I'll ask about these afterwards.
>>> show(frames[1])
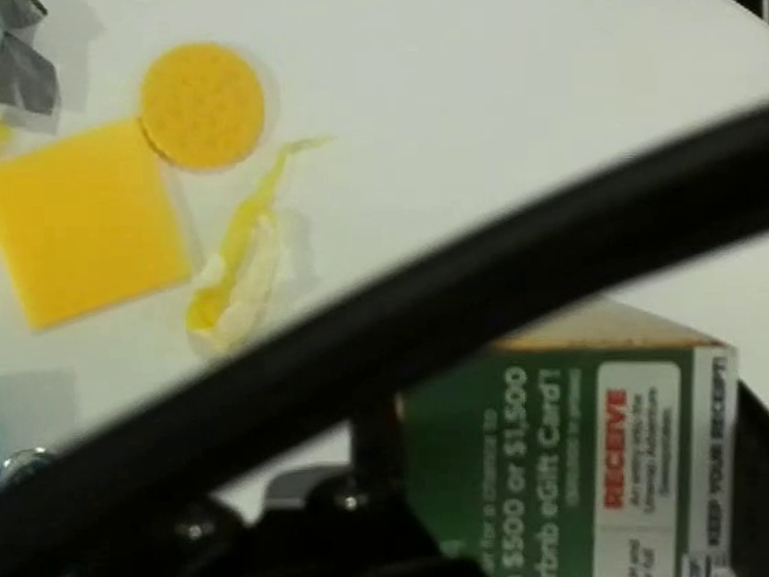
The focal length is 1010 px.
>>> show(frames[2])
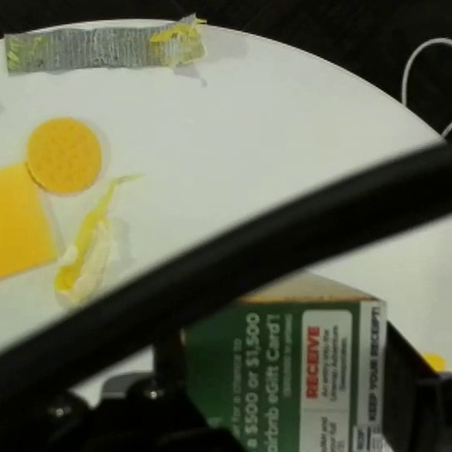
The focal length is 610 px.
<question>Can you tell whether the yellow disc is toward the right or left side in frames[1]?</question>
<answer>Left</answer>
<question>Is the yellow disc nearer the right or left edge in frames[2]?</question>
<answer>Left</answer>
